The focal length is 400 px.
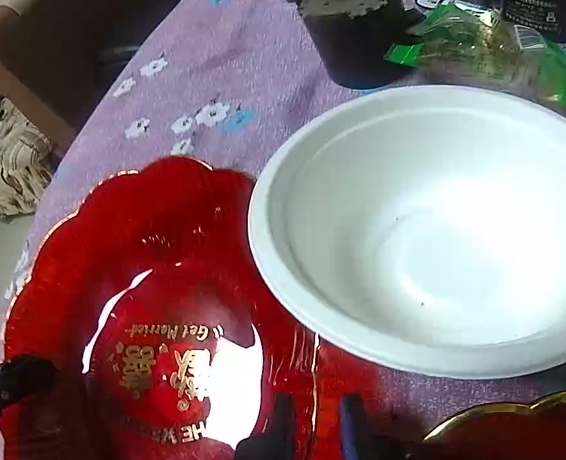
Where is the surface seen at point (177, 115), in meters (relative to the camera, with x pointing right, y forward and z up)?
(-0.082, 0.293, 0.092)

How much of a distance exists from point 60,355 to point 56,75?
118.9 centimetres

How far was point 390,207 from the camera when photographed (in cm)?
17.4

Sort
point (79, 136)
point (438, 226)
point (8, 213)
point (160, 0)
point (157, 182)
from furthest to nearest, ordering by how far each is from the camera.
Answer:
point (8, 213) → point (160, 0) → point (79, 136) → point (157, 182) → point (438, 226)

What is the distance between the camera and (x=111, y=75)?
1.184m

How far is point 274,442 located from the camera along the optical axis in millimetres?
89

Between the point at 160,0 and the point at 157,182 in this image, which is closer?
the point at 157,182

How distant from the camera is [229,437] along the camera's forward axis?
15.4cm

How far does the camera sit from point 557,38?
18.7 centimetres

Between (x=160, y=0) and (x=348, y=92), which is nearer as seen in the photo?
(x=348, y=92)

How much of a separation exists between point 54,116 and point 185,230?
1202 millimetres

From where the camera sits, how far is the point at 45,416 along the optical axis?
177 millimetres

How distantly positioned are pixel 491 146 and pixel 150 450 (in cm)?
21.2

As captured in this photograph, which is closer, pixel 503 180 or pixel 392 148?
pixel 503 180

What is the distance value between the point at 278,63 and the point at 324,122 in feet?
0.453

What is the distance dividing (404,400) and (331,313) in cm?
5.3

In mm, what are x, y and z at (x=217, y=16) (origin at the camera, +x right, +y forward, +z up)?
(-70, 365, 225)

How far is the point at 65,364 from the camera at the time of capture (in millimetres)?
205

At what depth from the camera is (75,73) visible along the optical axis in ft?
3.647

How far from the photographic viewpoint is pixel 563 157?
0.118 meters

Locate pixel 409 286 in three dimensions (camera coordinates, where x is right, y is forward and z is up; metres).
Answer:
(0.051, 0.153, -0.022)

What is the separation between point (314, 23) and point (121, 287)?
7.59 inches

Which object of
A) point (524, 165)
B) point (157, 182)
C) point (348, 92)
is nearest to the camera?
point (524, 165)
